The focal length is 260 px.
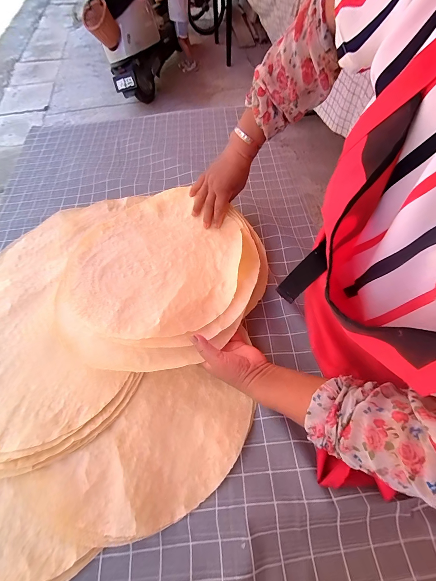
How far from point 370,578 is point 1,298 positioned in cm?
73.6

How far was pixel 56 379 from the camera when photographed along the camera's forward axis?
1.428 feet

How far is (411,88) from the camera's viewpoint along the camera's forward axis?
174 millimetres

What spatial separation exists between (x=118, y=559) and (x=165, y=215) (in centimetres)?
58.0

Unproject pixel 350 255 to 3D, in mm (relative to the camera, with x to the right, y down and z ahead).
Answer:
(135, -35, 261)

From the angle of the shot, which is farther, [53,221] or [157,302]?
[53,221]

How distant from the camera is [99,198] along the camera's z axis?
0.692 m

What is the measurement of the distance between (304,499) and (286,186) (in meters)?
0.656

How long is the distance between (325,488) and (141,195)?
0.697 meters

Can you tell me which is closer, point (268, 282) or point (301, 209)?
point (268, 282)

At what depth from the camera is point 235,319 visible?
0.435 m

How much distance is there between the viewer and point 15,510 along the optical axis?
0.361m

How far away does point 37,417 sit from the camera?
0.400 meters

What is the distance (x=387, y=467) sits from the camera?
24.4 centimetres

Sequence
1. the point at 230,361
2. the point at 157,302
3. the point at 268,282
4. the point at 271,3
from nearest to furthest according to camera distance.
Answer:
1. the point at 230,361
2. the point at 157,302
3. the point at 268,282
4. the point at 271,3

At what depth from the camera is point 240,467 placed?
0.380 metres

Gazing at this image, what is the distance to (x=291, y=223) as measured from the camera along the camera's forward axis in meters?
0.614

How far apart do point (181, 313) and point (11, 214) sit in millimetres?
582

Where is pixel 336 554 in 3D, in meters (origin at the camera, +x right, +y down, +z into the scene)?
(0.152, 0.338, 0.328)

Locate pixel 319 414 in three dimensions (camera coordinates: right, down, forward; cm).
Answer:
(11.5, 14.0, 29.1)

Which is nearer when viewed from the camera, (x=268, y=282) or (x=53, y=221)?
(x=268, y=282)

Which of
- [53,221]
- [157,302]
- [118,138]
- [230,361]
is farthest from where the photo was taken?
[118,138]

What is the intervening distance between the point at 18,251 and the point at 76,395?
1.287ft
